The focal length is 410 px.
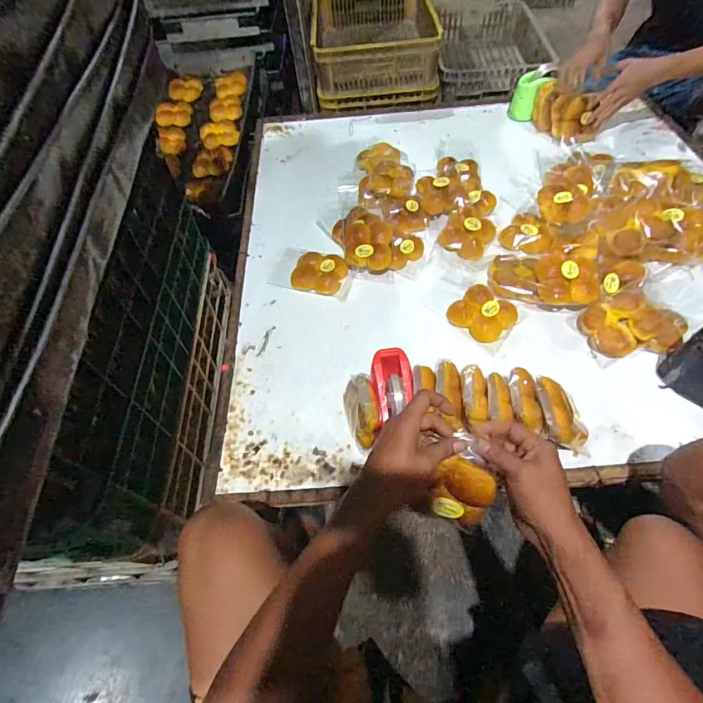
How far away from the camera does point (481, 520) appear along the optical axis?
874 mm

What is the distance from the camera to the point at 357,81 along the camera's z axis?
1.39 meters

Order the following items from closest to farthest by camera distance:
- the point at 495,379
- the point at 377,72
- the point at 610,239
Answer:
the point at 495,379 → the point at 610,239 → the point at 377,72

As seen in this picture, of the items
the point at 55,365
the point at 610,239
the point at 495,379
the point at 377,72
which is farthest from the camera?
the point at 377,72

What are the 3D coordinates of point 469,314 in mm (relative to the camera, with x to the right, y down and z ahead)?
(236, -74, 816)

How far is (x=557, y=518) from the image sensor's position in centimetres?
38.8

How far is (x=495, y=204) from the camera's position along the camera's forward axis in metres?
1.01

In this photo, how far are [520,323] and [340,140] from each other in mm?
828

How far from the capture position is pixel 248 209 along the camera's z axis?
1107mm

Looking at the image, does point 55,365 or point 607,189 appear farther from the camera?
point 607,189

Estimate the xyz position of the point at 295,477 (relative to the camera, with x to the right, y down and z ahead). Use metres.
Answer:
(-0.097, 0.217, 0.703)

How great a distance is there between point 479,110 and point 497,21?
886 mm

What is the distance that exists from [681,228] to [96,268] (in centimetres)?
102.5

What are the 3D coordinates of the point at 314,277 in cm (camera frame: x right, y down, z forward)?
(-8.4, -16.8, 92.3)

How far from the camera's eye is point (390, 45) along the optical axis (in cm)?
132.4

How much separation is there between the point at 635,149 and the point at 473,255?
0.71 m

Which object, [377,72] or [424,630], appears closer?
[424,630]

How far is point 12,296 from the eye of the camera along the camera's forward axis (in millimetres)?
282

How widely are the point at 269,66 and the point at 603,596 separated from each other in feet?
6.16

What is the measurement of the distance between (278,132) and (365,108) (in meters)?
0.34

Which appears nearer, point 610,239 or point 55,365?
point 55,365

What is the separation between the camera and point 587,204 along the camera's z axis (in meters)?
0.90

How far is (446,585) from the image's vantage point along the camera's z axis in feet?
2.79
